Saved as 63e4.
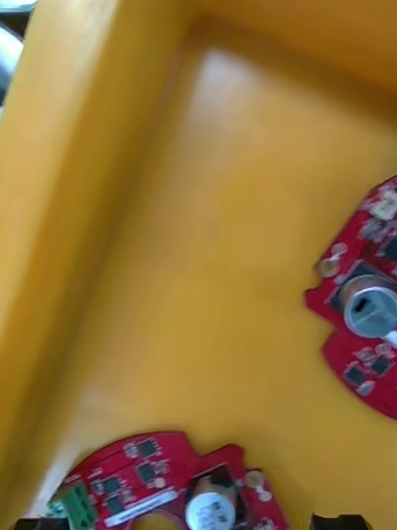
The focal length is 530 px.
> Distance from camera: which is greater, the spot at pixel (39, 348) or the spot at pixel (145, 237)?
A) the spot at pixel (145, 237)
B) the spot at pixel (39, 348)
A
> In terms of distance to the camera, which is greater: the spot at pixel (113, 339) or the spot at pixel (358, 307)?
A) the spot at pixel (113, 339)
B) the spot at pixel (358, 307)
A
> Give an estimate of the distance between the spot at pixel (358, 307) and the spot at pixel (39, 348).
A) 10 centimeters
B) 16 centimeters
A
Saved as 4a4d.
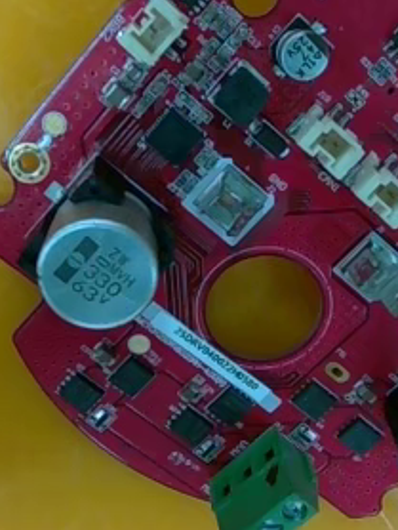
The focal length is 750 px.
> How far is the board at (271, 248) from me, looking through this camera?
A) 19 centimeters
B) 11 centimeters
B
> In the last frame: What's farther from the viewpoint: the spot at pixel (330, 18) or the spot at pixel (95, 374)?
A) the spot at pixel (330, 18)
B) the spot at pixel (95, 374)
B
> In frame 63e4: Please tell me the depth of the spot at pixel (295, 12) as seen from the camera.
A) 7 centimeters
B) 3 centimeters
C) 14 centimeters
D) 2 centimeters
C
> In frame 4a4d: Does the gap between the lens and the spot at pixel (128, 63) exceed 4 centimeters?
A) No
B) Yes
B
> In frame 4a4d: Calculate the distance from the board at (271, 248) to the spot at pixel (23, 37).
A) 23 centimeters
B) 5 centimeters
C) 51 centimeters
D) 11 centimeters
B
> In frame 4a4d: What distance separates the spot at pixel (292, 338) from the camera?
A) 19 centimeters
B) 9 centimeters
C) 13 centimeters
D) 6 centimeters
C
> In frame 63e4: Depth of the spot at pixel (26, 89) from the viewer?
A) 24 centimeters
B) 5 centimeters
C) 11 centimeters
C
